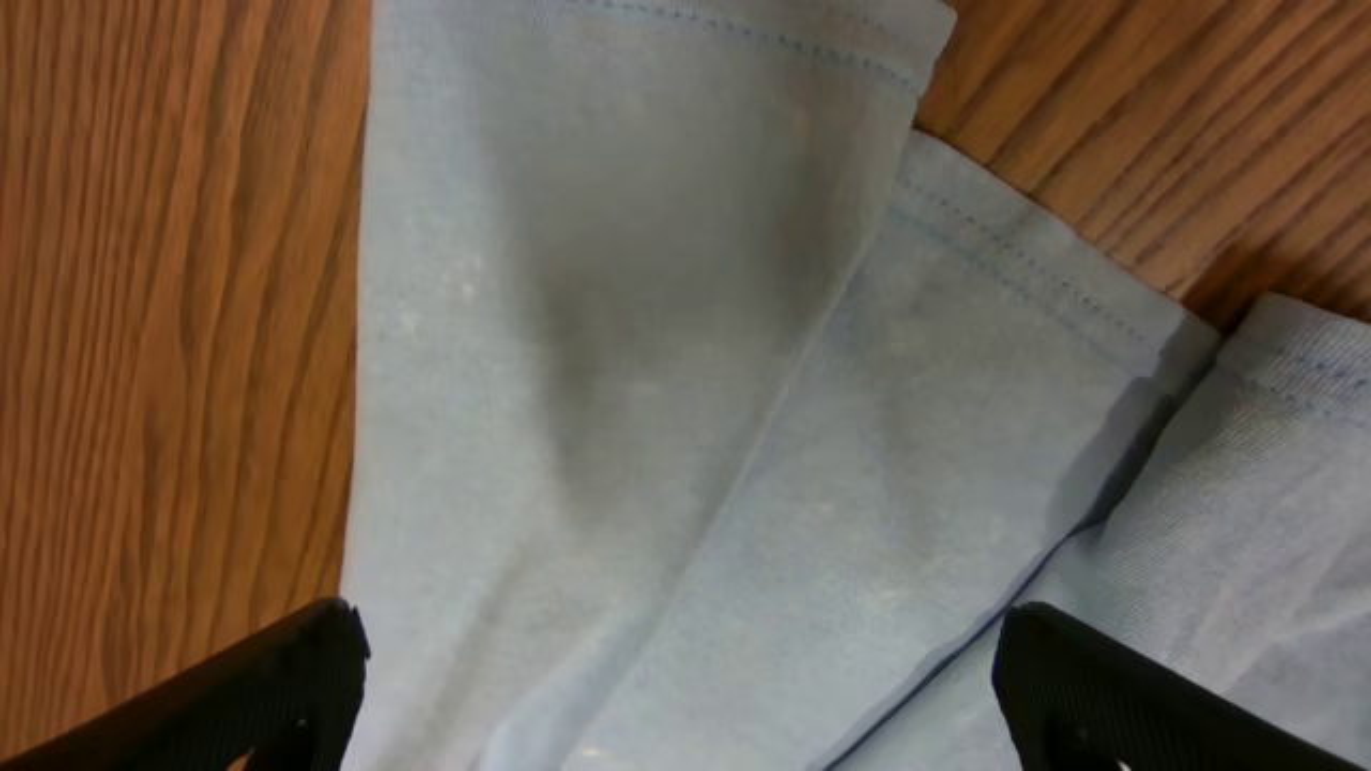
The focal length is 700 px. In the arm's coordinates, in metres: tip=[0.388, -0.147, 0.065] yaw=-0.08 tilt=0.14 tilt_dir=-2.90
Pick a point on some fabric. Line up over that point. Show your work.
Fabric: at (767, 382)
Going straight down, the gripper lands at: (722, 398)
Error right in the image ~ 0.010 m
Error up in the image ~ 0.005 m
Image right, in the arm's axes = (cos(yaw), sin(yaw)) = (cos(-0.08), sin(-0.08)) = (0.997, -0.080)
Image up, in the arm's axes = (-sin(yaw), cos(yaw)) = (0.080, 0.997)
Move = error right * image right + error up * image up = 0.010 * (0.997, -0.080) + 0.005 * (0.080, 0.997) = (0.010, 0.004) m
Goal = tip + move = (0.388, -0.147) + (0.010, 0.004) = (0.398, -0.143) m
Distance to move = sqrt(0.010**2 + 0.004**2) = 0.011 m
Lined up to begin with (within 0.02 m)? 0.011 < 0.02, so yes
